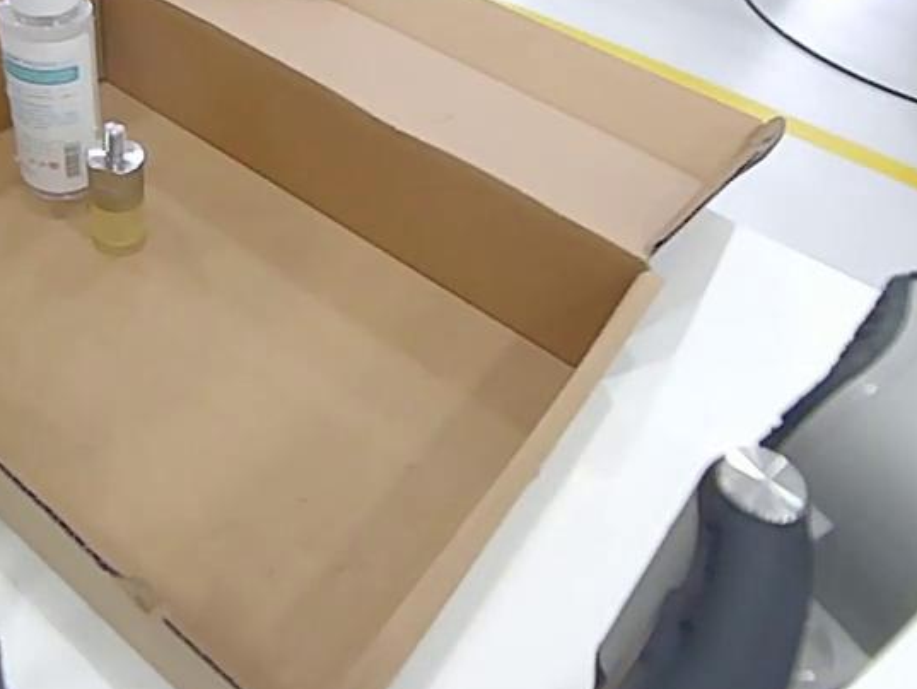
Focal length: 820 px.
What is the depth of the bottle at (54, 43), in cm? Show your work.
Physical span ~ 3.9 cm
Edges: (0, 46), (94, 41)
Apparent span = sqrt((94 - 0)**2 + (46 - 41)**2) = 94 px
Depth = focal length * physical span / apparent span = 820 * 3.9 / 94 = 34.0 cm
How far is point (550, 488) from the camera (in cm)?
32.6
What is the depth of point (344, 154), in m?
0.396
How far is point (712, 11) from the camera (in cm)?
223.1
